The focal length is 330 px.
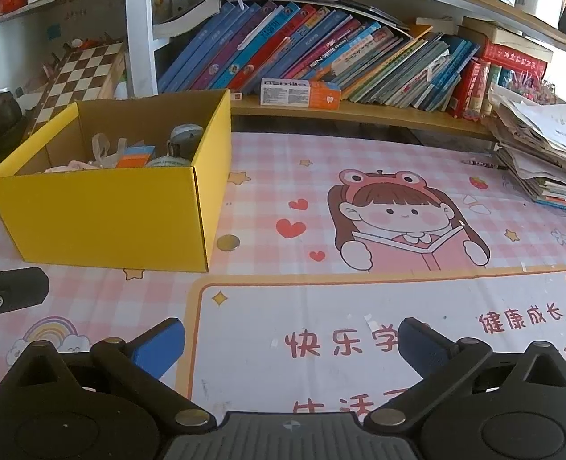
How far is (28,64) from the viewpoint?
589 mm

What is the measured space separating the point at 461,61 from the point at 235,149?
1.665 ft

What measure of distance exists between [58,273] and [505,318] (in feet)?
1.592

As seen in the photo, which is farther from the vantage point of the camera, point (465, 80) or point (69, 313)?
point (465, 80)

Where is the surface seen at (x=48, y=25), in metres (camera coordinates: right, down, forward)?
(-0.649, -0.573, 0.616)

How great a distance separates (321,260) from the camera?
0.343m

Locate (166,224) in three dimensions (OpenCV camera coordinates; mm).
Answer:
(-102, -5, 278)

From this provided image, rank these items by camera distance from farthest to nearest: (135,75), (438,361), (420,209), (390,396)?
(135,75), (420,209), (390,396), (438,361)

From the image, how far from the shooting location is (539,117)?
51.8cm

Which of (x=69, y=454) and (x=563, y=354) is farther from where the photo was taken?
(x=563, y=354)

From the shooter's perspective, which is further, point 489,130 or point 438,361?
point 489,130

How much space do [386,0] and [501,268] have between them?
62.7cm

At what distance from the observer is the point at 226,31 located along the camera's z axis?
537mm

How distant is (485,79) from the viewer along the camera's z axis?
59.6cm

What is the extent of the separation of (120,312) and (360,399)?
223 mm

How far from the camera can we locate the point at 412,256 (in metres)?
0.355

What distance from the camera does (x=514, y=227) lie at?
416mm

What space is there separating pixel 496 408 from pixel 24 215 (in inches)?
14.88

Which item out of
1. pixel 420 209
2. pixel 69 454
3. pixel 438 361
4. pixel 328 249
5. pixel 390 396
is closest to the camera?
pixel 69 454

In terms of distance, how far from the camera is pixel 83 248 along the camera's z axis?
295mm

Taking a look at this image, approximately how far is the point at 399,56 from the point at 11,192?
66.6 centimetres

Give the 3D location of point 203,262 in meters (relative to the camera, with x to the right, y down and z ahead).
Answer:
(-0.076, 0.031, 0.311)

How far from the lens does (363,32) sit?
53.3cm
